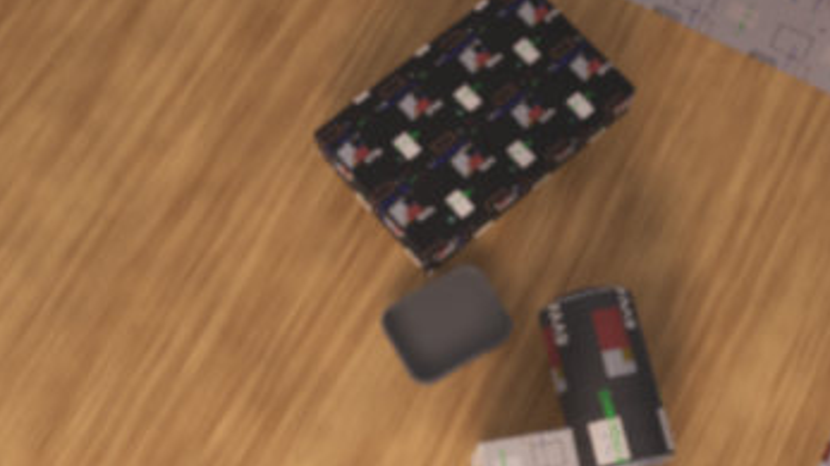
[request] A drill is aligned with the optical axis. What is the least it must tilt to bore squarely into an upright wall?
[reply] 71°
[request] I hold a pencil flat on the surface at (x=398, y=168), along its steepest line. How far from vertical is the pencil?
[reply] 90°
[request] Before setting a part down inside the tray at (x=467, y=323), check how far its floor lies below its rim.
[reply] 0.8 centimeters
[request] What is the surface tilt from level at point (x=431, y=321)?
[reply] 0°
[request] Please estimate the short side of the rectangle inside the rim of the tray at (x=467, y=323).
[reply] 5.9 centimeters
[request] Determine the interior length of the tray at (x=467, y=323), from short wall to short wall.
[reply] 7.8 centimeters
